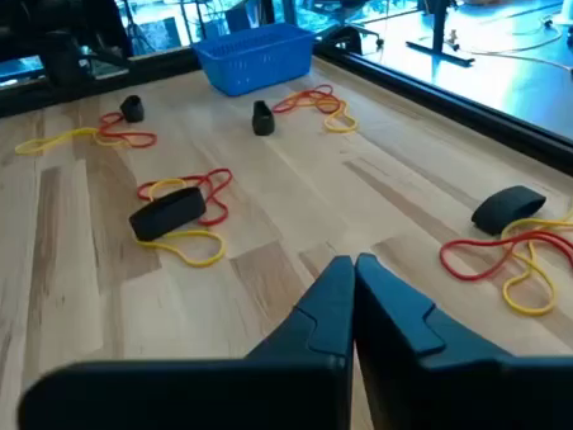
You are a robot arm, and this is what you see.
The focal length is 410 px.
Operator: How far is the red strip near column 539, row 235 from the end effector fingertips? Roughly is fine.
Robot: Around 219 mm.
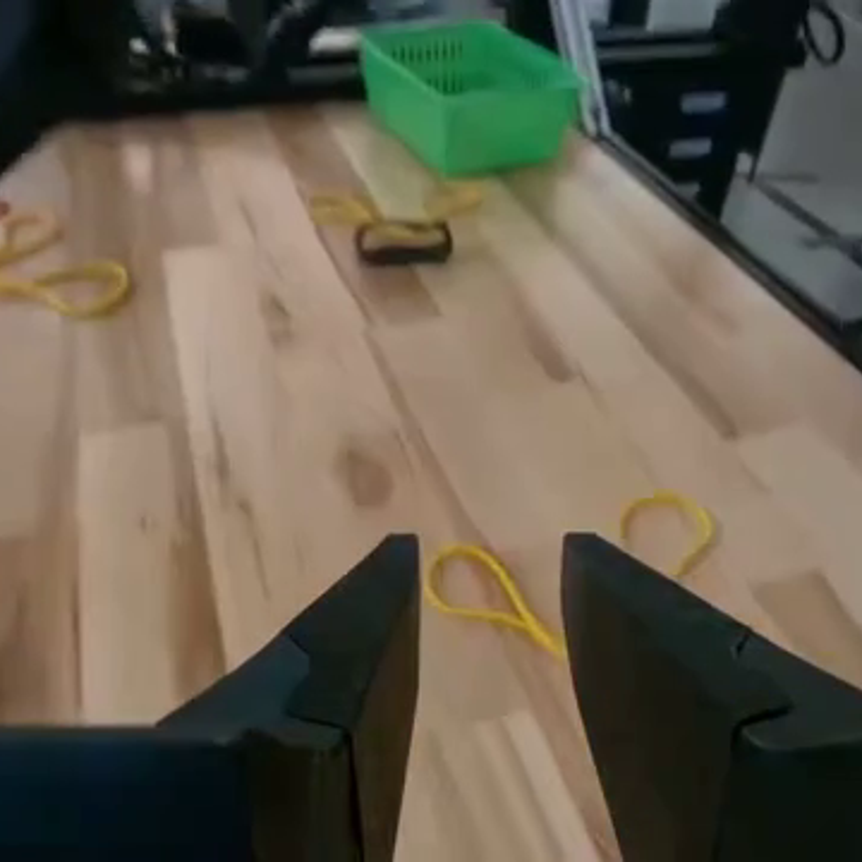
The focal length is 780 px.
Operator: How far is the green basket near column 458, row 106 from the end effector fingertips? Roughly is fine.
Robot: Around 429 mm.
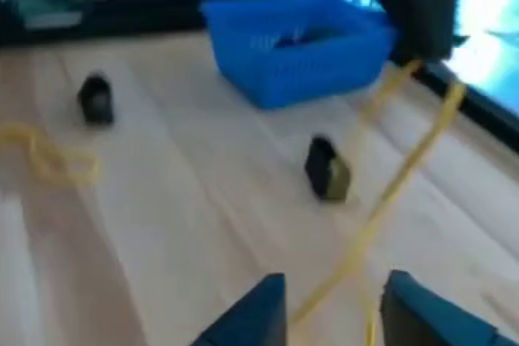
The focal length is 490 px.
Operator: How far is the blue basket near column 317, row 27 from the end effector fingertips? Roughly is fine.
Robot: Around 441 mm.
